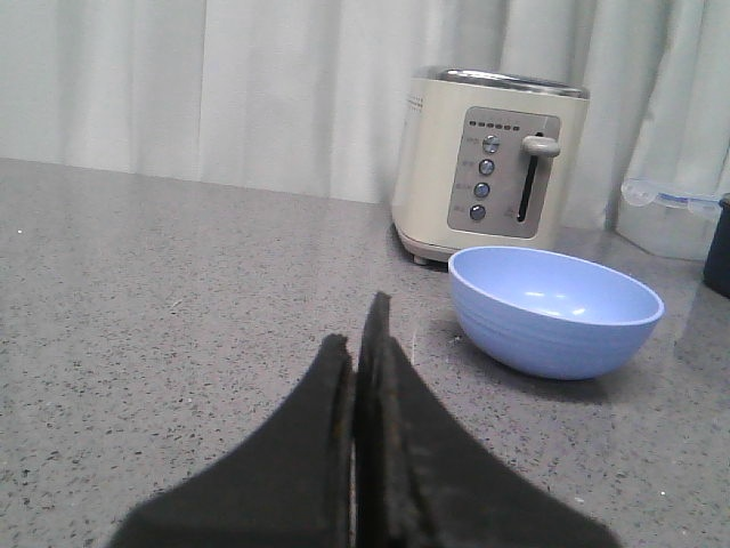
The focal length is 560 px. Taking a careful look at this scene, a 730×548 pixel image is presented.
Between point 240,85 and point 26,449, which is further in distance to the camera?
point 240,85

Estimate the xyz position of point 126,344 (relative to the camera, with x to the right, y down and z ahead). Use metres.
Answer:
(-0.142, 0.056, 0.333)

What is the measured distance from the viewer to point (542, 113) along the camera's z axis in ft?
1.56

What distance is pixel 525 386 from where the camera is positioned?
0.34 metres

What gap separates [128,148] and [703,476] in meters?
0.72

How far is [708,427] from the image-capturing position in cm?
32.3

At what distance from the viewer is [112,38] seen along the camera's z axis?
2.309ft

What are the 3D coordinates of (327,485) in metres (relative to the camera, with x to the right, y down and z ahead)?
(-0.004, 0.027, 0.065)

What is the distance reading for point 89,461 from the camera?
238 mm

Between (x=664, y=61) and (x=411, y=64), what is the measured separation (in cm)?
32.5

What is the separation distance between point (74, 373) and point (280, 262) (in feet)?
0.73

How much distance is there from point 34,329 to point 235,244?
0.703 ft

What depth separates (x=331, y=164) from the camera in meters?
0.76

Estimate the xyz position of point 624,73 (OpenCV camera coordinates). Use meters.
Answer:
(0.331, -0.224, 0.723)

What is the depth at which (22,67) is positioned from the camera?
71.6 centimetres

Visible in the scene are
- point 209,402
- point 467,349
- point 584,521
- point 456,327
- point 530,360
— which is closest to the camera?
point 584,521

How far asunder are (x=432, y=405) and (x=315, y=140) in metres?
0.69

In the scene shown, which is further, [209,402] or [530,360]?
[530,360]

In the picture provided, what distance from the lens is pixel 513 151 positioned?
484mm

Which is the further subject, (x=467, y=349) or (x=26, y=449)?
(x=467, y=349)

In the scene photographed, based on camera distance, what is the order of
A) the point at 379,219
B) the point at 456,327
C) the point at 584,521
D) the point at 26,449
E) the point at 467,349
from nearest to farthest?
1. the point at 584,521
2. the point at 26,449
3. the point at 467,349
4. the point at 456,327
5. the point at 379,219

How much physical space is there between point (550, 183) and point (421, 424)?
0.45 m

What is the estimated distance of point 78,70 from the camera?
71.6 cm
